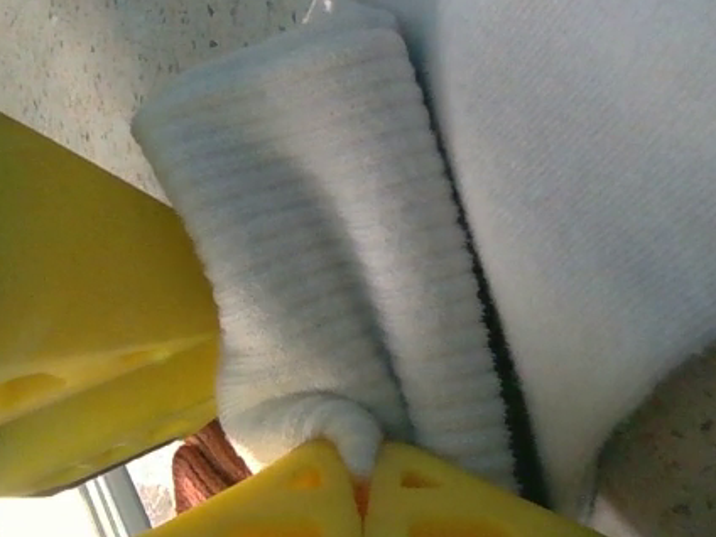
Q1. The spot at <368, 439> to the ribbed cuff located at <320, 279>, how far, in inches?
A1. 0.9 in.

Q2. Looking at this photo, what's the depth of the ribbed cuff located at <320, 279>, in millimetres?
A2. 91 mm.

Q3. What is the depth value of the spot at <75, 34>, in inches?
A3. 9.0 in.

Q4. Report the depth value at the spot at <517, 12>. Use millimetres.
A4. 79 mm.

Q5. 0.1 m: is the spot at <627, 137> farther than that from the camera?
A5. No.

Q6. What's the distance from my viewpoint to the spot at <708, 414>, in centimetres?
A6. 7.9 cm.

